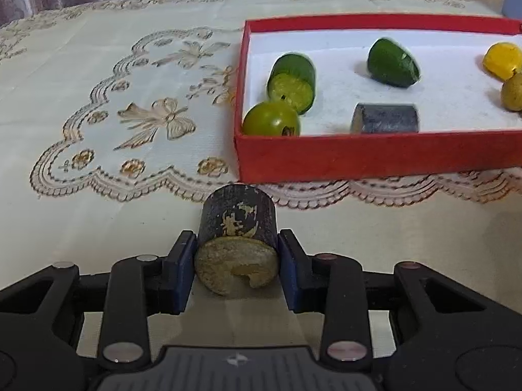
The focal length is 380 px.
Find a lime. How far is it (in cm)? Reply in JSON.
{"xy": [269, 119], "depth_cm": 21.2}
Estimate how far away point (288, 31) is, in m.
0.34
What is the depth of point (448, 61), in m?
0.31
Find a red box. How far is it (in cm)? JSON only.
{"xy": [303, 157], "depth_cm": 20.1}
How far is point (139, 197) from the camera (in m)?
0.22
